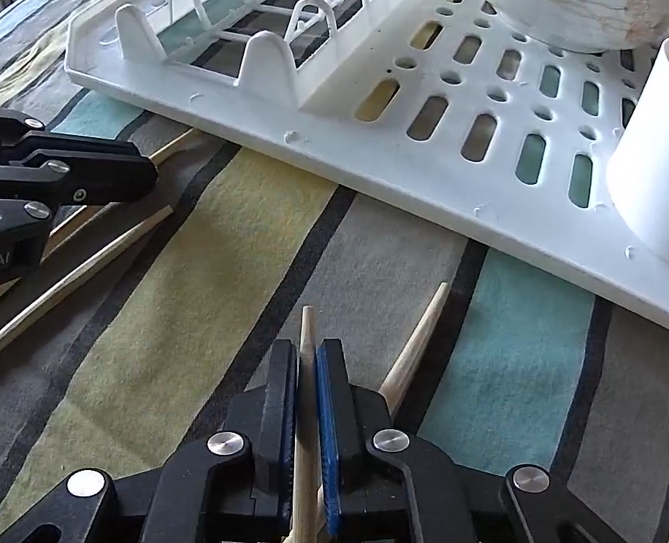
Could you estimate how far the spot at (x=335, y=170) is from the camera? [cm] 15.3 cm
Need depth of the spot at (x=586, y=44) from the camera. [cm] 18.4 cm
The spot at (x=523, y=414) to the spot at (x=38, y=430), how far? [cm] 15.5 cm
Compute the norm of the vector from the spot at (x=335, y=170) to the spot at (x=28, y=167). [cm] 10.4 cm
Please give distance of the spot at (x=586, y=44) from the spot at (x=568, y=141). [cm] 6.9 cm
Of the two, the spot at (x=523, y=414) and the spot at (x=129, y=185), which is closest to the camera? the spot at (x=523, y=414)
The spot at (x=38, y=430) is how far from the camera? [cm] 11.9 cm
